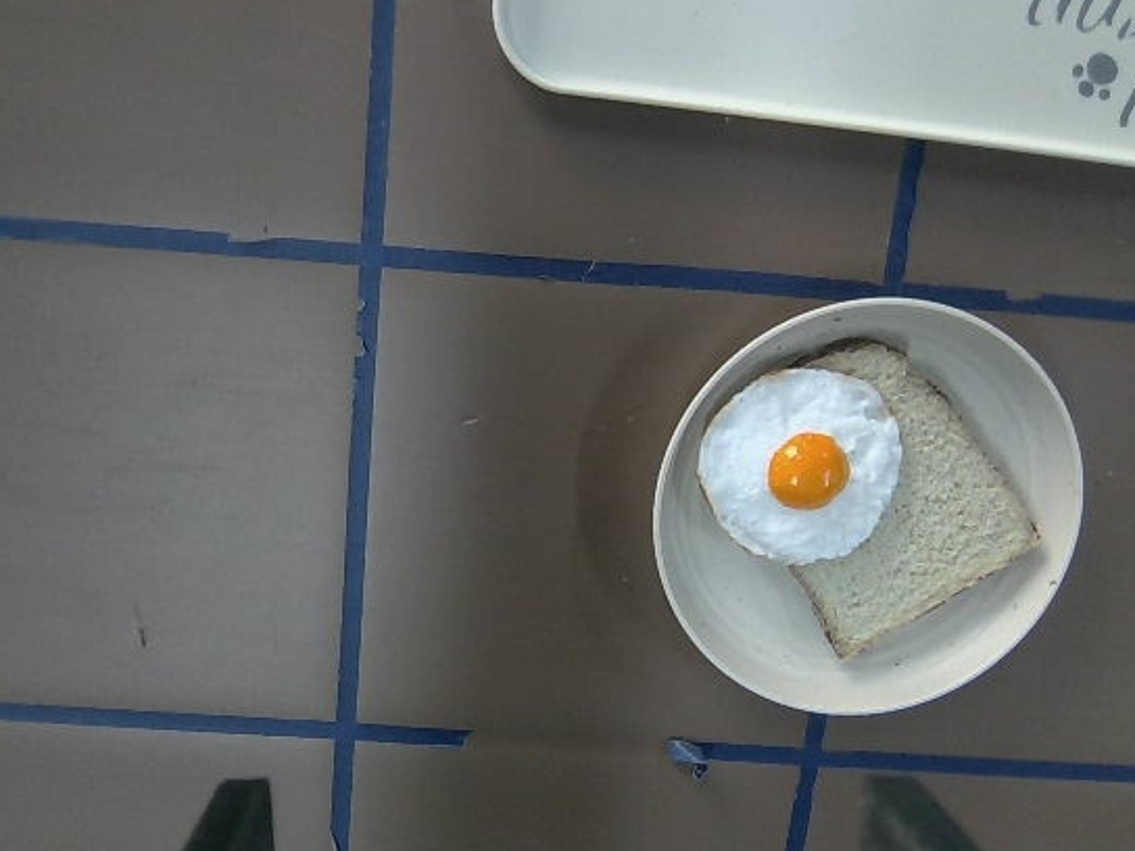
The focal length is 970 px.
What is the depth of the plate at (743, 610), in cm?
45.4
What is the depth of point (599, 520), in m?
0.472
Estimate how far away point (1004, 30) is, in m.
0.424
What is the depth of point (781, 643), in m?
0.479
